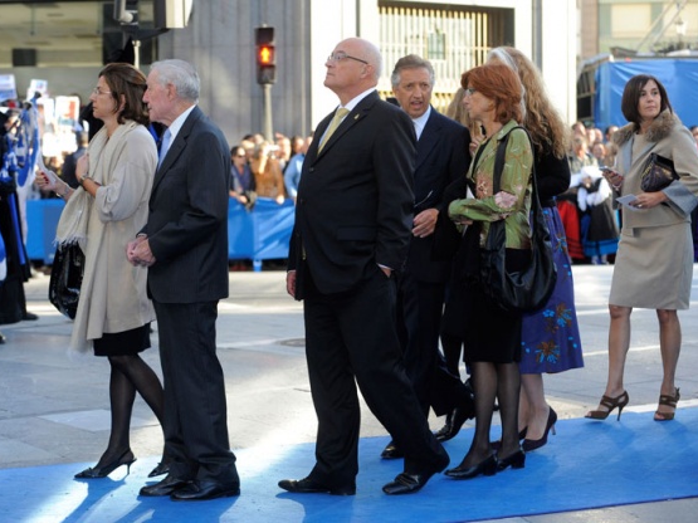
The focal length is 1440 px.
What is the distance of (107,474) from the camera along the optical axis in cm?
682

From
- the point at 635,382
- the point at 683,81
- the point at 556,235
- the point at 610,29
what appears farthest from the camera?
the point at 610,29

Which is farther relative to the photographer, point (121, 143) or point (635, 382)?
point (635, 382)

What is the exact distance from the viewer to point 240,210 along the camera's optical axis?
20588mm

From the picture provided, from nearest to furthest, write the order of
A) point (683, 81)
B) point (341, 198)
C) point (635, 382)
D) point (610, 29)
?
1. point (341, 198)
2. point (635, 382)
3. point (683, 81)
4. point (610, 29)

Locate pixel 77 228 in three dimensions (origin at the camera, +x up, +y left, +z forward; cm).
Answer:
(16, 128, 677)

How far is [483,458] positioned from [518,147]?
1.48 meters

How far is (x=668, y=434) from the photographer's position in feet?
25.7

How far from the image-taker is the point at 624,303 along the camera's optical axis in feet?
27.3

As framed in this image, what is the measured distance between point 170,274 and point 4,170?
6446mm

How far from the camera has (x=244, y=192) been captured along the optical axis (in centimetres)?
2079

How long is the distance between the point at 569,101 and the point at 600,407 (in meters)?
22.2

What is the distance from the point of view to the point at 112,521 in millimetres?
5973

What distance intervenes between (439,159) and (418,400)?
4.13 feet

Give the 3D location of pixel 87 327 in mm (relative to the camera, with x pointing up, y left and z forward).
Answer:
(-307, 1217, 6675)

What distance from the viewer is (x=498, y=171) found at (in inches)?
266

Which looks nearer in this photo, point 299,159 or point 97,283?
point 97,283

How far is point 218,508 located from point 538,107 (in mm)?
2595

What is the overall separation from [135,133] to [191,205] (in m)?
0.68

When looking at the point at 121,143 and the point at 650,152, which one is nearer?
the point at 121,143

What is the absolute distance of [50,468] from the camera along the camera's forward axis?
706 cm

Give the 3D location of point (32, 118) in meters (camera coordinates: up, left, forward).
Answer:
(1.39, 3.09, 13.99)

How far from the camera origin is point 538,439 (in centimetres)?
747
